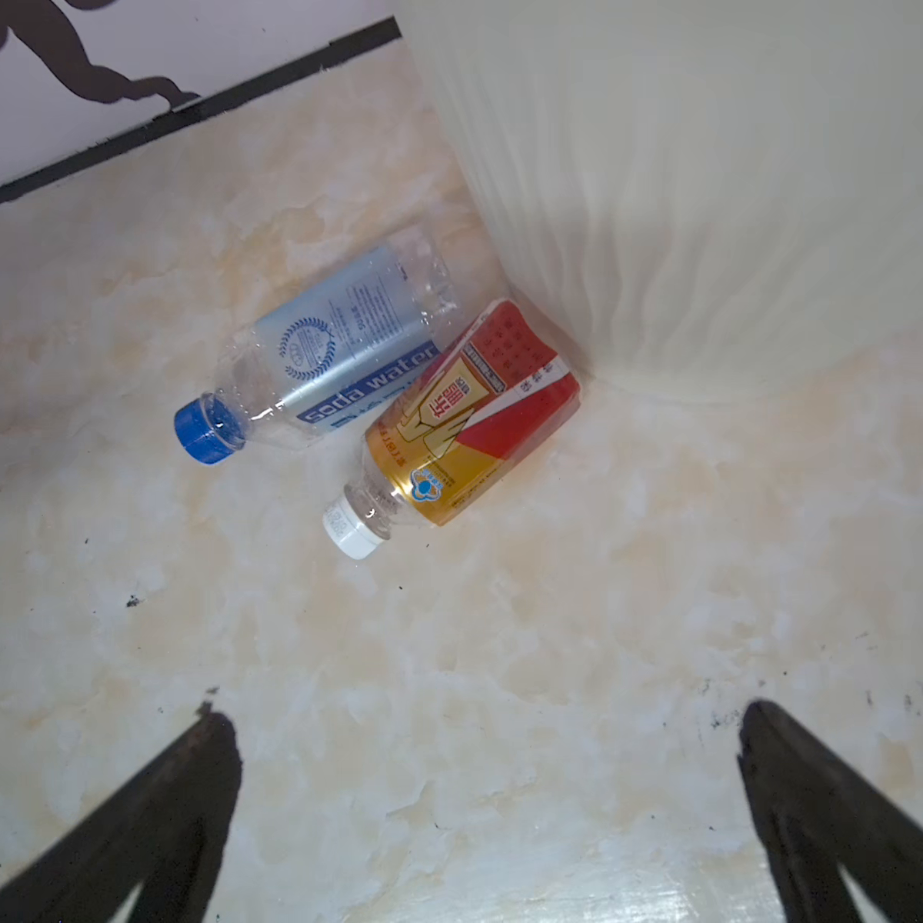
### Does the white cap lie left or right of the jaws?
left

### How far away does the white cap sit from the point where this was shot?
9.4 in

